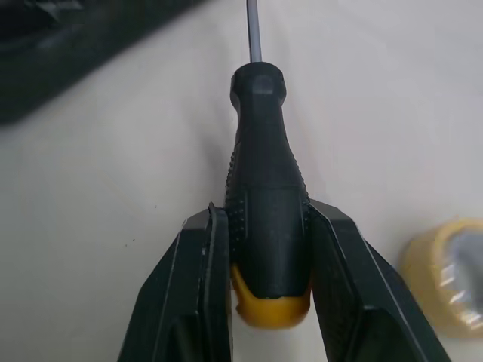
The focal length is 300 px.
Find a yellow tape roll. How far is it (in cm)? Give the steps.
Pixel: (446, 280)
Edge pixels: (440, 225), (440, 333)
Apparent size = 333 - 225 = 108 px
Real size ~ 4.1 cm
Depth = focal length * real size / apparent size = 300 * 4.1 / 108 = 11.4 cm
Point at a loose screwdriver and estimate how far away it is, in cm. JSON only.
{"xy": [265, 150], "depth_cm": 8.7}
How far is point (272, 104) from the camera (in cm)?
9.7
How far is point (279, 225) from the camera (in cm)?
7.6
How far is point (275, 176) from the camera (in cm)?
8.2
